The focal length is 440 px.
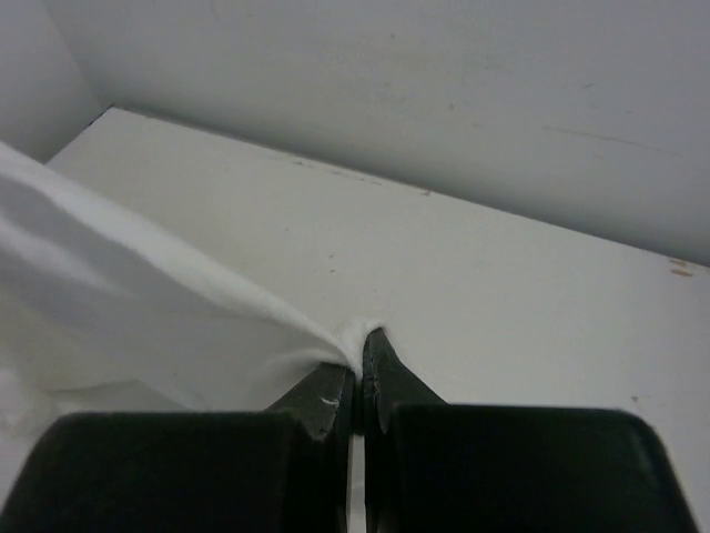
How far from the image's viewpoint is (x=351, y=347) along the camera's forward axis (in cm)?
12.0

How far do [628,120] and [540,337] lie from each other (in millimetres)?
302

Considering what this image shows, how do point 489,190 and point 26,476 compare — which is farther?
point 489,190

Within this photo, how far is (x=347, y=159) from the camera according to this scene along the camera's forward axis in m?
0.79

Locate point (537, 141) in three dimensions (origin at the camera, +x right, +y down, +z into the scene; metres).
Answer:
(0.256, -0.185, 0.627)

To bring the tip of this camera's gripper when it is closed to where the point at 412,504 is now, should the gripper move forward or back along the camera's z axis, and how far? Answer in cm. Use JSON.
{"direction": "back", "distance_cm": 11.6}

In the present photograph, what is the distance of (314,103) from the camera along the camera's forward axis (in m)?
0.73

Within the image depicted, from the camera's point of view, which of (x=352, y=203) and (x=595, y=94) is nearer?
(x=595, y=94)

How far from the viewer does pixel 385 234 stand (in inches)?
26.60

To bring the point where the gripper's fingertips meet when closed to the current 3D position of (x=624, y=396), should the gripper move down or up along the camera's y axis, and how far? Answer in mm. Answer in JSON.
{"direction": "down", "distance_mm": 134}

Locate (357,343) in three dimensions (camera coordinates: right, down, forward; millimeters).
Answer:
(-1, 21, 124)

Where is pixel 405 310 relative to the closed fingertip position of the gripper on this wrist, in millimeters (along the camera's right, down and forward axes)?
(64, 33, 452)

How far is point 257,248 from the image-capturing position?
658 millimetres

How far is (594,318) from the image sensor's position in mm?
597

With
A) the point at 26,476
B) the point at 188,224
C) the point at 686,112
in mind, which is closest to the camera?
the point at 26,476

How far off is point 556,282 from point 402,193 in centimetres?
27.6

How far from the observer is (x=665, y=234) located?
661 mm

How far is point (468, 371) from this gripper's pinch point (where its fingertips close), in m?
0.44

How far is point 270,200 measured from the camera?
2.338 feet

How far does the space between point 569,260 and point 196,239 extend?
1.855 ft

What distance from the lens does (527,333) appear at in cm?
58.2

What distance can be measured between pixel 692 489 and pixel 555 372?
7.06 inches

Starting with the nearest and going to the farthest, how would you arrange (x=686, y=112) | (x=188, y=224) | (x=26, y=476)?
(x=26, y=476) → (x=686, y=112) → (x=188, y=224)

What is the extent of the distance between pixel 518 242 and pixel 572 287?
102mm

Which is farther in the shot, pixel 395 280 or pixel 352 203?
pixel 352 203

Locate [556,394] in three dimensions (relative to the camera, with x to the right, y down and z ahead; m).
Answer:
(0.242, 0.155, 0.535)

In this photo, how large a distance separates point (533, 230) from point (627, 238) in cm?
15.5
